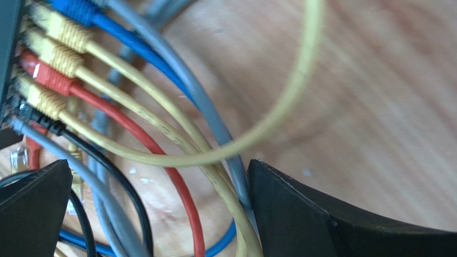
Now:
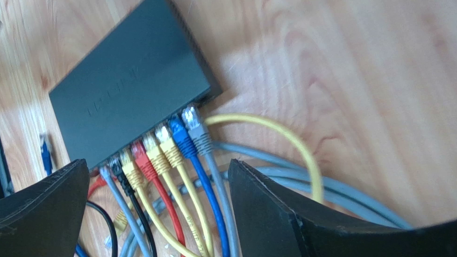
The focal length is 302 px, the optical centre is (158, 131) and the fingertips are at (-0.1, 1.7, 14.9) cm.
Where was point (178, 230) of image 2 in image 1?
[146, 140]
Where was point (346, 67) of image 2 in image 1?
out of view
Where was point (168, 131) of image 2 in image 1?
[44, 5]
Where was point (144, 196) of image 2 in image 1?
[74, 120]
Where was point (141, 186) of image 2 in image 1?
[62, 109]
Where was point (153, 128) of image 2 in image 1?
[25, 16]
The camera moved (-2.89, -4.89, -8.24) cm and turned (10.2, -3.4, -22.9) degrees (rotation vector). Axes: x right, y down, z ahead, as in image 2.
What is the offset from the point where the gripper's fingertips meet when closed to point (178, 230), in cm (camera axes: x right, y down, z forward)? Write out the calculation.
Same point in image 1: (146, 140)
Lens distortion: small
With the camera's turn undone = (146, 140) rotated by (-10.2, 3.4, 22.9) degrees = (150, 191)
Shift in y = 191 − 230 = -39 px
Pixels from centre = 191 − 131 = 60 px
Depth = (focal length × move down − pixels from centre × move ahead) / shift = (302 × (-4.89) − 60 × (-8.24)) / (-39) = (-1476.78 − (-494.4)) / (-39) = -982.38 / (-39) = 25.2 cm
Right of the camera = (x − centre x) × depth / focal length = (178 − 158) × 25.2 / 302 = 1.7 cm
Down from the camera = (y − centre y) × depth / focal length = (230 − 131) × 25.2 / 302 = 8.3 cm
From the fingertips = (right, down, depth) − fingertips = (1.7, 8.3, 25.2) − (-0.1, 1.7, 14.9) = (1.8, 6.6, 10.3) cm
Would closing now pinch that exact spot? no
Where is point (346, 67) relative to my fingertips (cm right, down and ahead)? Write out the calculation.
Same point in image 1: out of view, so can't triangulate
Depth ≈ 19.8 cm
Right of the camera = (x − centre x) × depth / focal length = (346 − 158) × 19.8 / 302 = 12.3 cm
Down from the camera = (y − centre y) × depth / focal length = (67 − 131) × 19.8 / 302 = -4.2 cm
From the fingertips = (right, down, depth) − fingertips = (12.3, -4.2, 19.8) − (-0.1, 1.7, 14.9) = (12.4, -5.9, 4.9) cm
Would closing now pinch that exact spot? no
